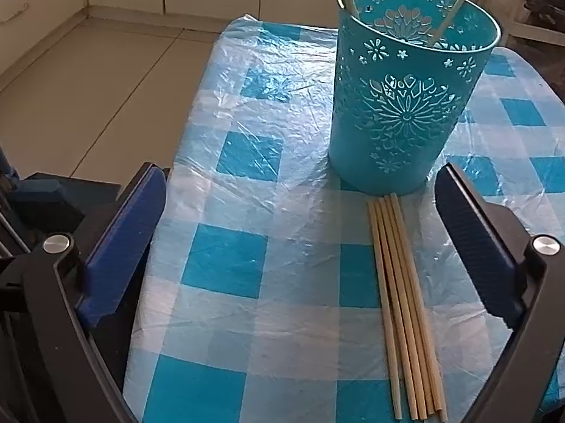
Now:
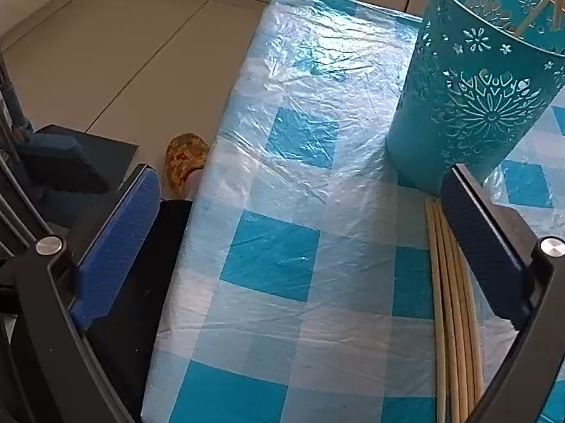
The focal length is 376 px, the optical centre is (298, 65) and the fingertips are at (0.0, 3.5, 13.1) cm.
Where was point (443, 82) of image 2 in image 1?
[358, 92]
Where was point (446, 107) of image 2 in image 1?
[364, 113]
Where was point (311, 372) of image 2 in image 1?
[268, 361]
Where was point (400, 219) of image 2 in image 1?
[344, 220]
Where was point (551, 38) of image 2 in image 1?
[470, 36]
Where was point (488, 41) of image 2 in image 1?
[385, 49]
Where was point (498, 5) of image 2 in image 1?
[418, 13]
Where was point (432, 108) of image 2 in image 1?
[354, 116]
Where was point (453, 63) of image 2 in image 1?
[362, 73]
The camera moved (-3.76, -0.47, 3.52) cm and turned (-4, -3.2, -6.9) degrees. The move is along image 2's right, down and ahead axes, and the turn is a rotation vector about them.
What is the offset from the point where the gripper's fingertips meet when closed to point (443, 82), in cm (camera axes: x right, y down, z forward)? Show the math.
Same point in image 1: (358, 92)
Lens distortion: too large to triangulate
Depth ≈ 23.0 cm
Right of the camera ≈ 9.4 cm
Down from the camera ≈ 1.1 cm
Offset = (right, down, depth) - fingertips = (9.4, 1.1, 23.0) - (0.0, 3.5, 13.1) = (9.4, -2.4, 9.9) cm
Between the fingers? no
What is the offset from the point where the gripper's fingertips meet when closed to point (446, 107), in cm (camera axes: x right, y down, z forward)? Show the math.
Same point in image 1: (364, 113)
Lens distortion: too large to triangulate
Depth ≈ 23.5 cm
Right of the camera ≈ 9.9 cm
Down from the camera ≈ 2.8 cm
Offset = (right, down, depth) - fingertips = (9.9, 2.8, 23.5) - (0.0, 3.5, 13.1) = (9.9, -0.7, 10.4) cm
Between the fingers? no
